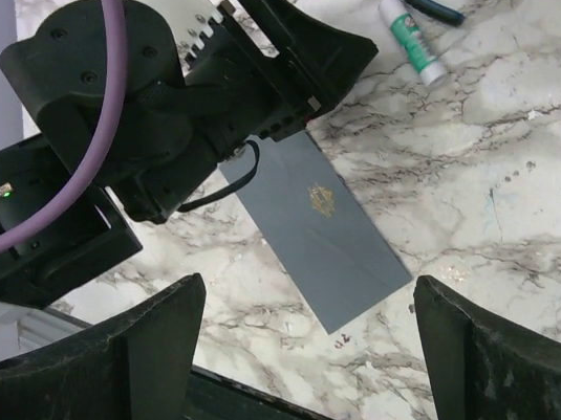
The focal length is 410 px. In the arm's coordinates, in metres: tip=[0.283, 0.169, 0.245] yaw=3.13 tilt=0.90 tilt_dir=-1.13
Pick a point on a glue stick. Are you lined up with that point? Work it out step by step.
Glue stick: pixel (398, 19)
Going straight down, the gripper lands at: (451, 231)
Error right in the image ≈ -0.039 m
Error up in the image ≈ 0.178 m
Image right, in the arm's axes = (cos(yaw), sin(yaw)) = (cos(3.13), sin(3.13)) = (-1.000, 0.012)
Image up, in the arm's axes = (-sin(yaw), cos(yaw)) = (-0.012, -1.000)
Move = error right × image right + error up × image up = -0.039 × (-1.000, 0.012) + 0.178 × (-0.012, -1.000) = (0.037, -0.178) m
New position = tip + move = (0.283, 0.169) + (0.037, -0.178) = (0.320, -0.009) m
Length of the move = √(0.037² + (-0.178)²) = 0.182 m
Lined up (within 0.02 m)? 0.182 ≥ 0.02, so no
